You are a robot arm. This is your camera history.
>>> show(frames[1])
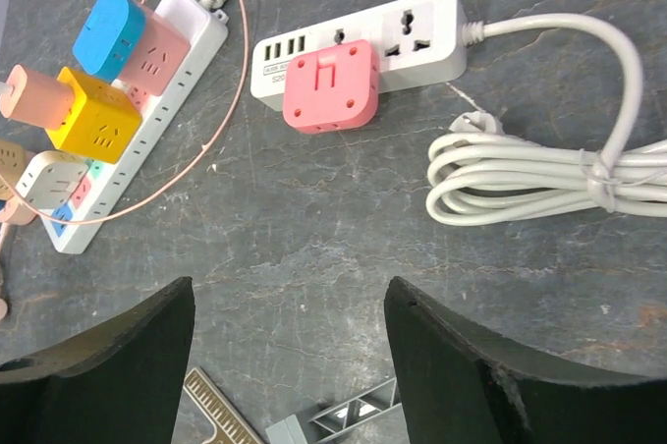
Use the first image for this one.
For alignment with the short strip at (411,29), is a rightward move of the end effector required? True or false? true
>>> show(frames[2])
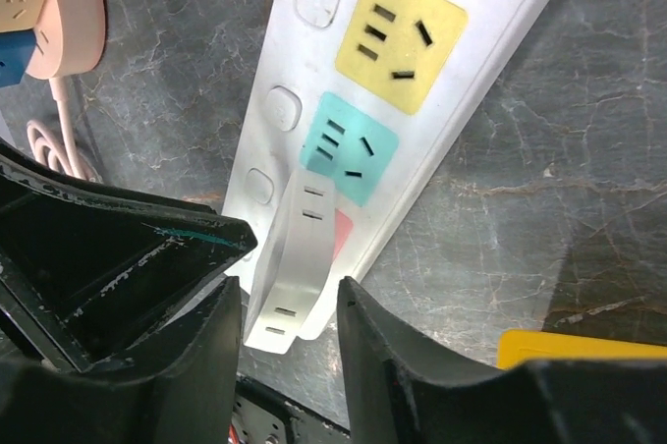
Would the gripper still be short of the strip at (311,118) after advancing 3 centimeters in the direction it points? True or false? true
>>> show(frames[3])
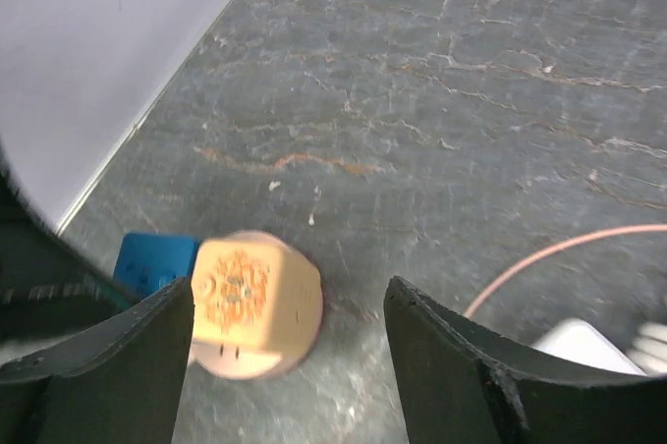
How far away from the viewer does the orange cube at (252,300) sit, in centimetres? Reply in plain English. Along the camera's viewing axis, the orange cube at (252,300) is 21.7 centimeters out.
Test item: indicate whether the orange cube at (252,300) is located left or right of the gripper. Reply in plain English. Measured against the claw, the orange cube at (252,300) lies left.
